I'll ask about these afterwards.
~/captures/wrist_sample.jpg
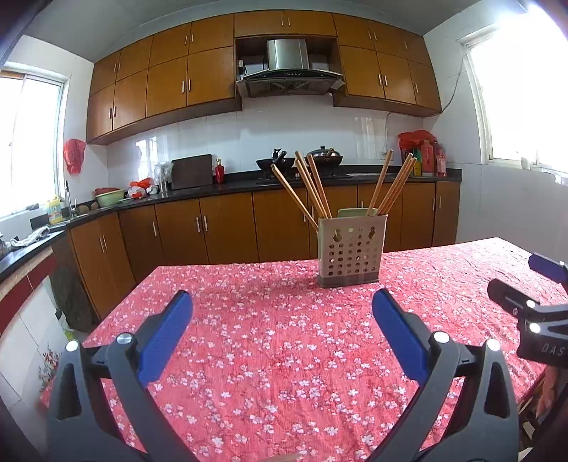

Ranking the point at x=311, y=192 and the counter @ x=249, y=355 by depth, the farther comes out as the point at x=311, y=192.
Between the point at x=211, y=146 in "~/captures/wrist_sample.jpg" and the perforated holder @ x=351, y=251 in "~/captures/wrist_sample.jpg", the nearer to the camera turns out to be the perforated holder @ x=351, y=251 in "~/captures/wrist_sample.jpg".
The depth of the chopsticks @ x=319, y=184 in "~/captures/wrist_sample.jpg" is 33.6 centimeters.
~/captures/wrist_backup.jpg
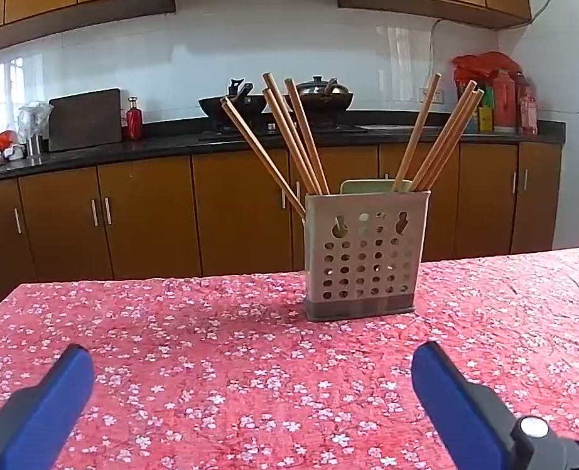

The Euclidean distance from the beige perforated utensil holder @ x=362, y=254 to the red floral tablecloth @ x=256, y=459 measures 24.2 centimeters.
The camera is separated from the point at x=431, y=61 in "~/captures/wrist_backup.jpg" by 206.3 centimeters.
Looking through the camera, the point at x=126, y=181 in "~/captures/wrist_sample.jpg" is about 190.4 centimeters away.
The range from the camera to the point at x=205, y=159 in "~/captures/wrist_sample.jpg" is 188.6 centimeters.
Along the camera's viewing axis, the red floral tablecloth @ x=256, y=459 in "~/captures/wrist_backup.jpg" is 23.7 centimeters out.
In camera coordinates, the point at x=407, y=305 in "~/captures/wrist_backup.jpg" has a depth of 43.9 centimeters.
